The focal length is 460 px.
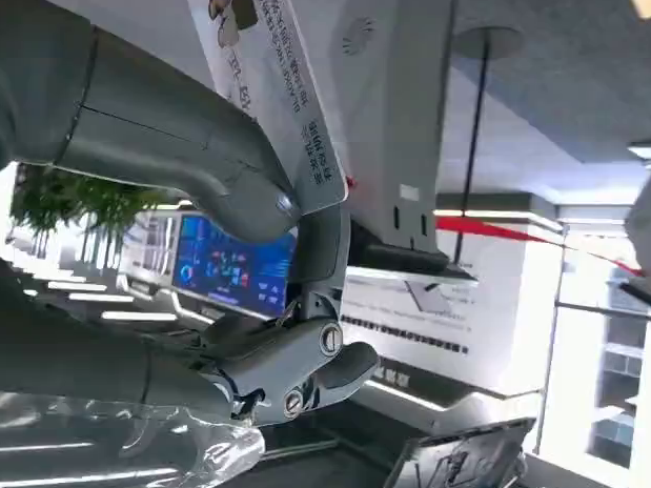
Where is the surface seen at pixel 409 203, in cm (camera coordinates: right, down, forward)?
(17.9, -8.8, 100.6)

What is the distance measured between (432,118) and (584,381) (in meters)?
5.135

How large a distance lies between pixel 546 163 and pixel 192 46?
281.8cm

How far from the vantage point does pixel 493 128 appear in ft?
9.984

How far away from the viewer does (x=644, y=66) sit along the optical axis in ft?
6.791

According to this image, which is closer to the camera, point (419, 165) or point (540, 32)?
point (419, 165)

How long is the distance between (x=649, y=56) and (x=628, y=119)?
0.767 meters

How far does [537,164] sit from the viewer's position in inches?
147.13

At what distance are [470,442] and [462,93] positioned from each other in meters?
1.944

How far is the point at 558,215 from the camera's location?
5254 mm

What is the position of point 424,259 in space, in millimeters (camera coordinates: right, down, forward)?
(211, 33, 1011)

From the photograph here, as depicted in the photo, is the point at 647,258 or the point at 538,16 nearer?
the point at 538,16

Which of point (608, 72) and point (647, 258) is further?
point (647, 258)

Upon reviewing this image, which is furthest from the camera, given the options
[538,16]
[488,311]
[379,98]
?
[488,311]

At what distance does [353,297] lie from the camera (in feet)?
18.942

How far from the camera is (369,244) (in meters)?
0.900

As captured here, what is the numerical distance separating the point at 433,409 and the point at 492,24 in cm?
400.2

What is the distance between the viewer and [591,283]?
5.206 m

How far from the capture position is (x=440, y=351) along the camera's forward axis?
5.019 metres

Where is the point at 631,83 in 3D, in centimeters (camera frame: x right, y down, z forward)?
(140.8, -74.3, 222.5)

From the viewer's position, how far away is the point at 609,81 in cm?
223.0

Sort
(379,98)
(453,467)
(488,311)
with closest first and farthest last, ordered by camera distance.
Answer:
1. (379,98)
2. (453,467)
3. (488,311)

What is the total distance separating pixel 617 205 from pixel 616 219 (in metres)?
0.143
